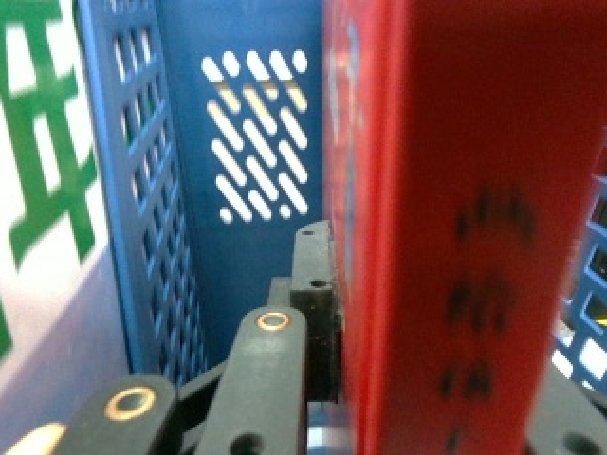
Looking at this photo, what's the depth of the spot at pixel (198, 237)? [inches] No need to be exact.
About 9 inches.
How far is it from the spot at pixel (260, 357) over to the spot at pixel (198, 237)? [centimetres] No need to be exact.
17 centimetres or so.
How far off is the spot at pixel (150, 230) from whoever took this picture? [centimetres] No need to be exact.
Maybe 14 centimetres.
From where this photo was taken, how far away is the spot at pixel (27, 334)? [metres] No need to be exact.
Depth: 0.07 metres.
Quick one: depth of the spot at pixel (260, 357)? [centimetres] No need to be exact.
The spot at pixel (260, 357) sits about 7 centimetres away.
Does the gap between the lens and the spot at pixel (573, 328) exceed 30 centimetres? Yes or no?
no
